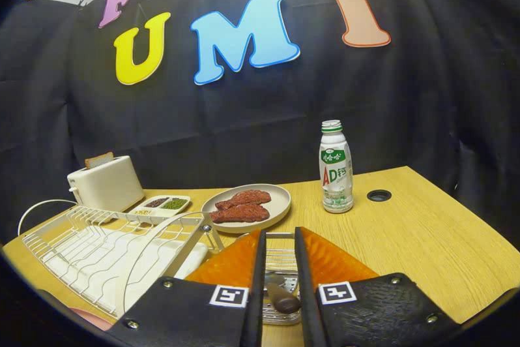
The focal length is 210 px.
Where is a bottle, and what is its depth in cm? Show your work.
Position in the image: (336, 167)
Endpoints: (318, 168), (351, 165)
Apparent size = √((351 - 318)² + (168 - 165)²) = 33 px
True size ≈ 6.0 cm
Depth = focal length · true size / apparent size = 210 · 6.0 / 33 = 38.2 cm
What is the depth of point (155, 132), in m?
0.644
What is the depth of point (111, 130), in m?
0.664
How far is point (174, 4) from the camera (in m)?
0.562
